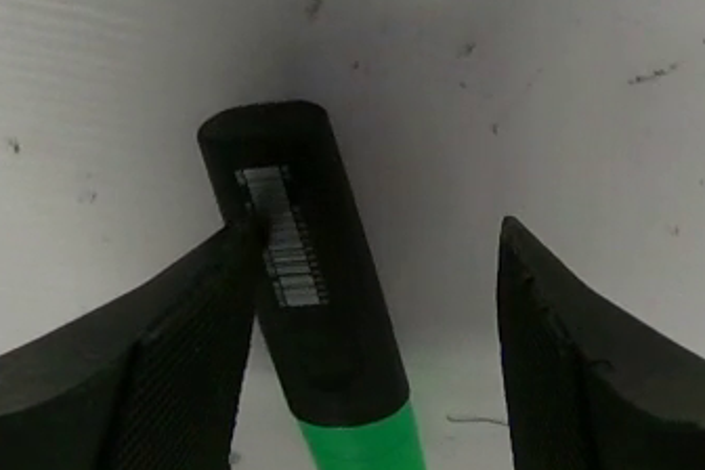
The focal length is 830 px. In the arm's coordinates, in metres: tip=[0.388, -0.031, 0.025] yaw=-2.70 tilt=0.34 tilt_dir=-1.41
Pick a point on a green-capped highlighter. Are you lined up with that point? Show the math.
Green-capped highlighter: pixel (309, 290)
Spot straight below the gripper: (370, 181)
Error right in the picture: about -0.014 m
Error up in the picture: about -0.015 m
Picture right, in the arm's axes = (cos(yaw), sin(yaw)) = (cos(-2.70), sin(-2.70)) = (-0.904, -0.427)
Picture up, in the arm's axes = (-sin(yaw), cos(yaw)) = (0.427, -0.904)
Move = error right * picture right + error up * picture up = -0.014 * (-0.904, -0.427) + (-0.015) * (0.427, -0.904) = (0.006, 0.020) m
New position = tip + move = (0.388, -0.031) + (0.006, 0.020) = (0.394, -0.011) m
Distance to move = sqrt(0.006^2 + 0.020^2) = 0.021 m
Lined up (within 0.02 m)? 0.021 >= 0.02, so no
